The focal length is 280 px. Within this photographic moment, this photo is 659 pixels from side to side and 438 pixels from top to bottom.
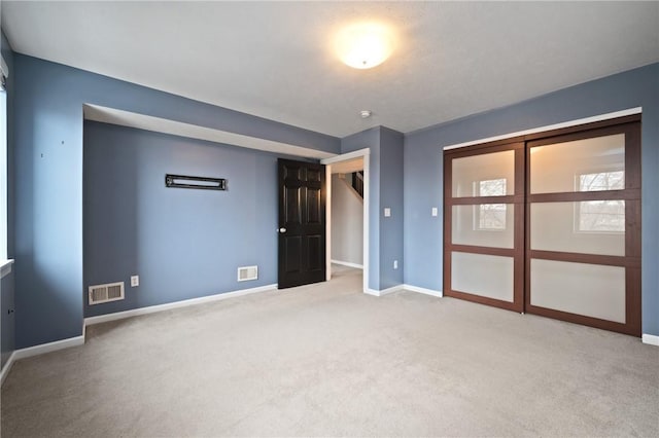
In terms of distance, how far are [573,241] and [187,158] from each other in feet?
15.4

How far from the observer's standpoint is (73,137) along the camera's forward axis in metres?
2.58

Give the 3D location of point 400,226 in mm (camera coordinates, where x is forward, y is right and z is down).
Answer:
(4574, 1135, 124)

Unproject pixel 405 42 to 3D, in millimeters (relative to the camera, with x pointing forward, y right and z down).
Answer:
(2199, 586, -1366)

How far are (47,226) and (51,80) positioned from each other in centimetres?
129

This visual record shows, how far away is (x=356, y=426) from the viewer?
157cm

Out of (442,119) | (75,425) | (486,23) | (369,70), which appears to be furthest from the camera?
(442,119)

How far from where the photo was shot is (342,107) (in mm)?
3502

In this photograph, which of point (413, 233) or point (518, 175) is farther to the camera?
point (413, 233)

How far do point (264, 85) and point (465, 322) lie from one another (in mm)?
3330

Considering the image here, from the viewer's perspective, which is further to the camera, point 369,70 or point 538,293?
point 538,293

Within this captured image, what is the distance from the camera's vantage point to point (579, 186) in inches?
120

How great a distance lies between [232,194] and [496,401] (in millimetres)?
3727

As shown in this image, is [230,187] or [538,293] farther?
[230,187]

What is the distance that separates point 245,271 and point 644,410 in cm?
407

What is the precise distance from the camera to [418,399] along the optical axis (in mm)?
1796

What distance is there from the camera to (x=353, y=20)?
1.94 meters

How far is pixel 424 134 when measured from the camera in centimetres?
438

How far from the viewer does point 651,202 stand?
2.60m

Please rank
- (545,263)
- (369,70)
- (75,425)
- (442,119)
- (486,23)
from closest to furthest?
1. (75,425)
2. (486,23)
3. (369,70)
4. (545,263)
5. (442,119)

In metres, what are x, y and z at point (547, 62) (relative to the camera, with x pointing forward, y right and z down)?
(2.49, 1.91, -1.37)

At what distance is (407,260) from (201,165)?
339cm

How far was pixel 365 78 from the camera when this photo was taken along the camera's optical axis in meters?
2.79
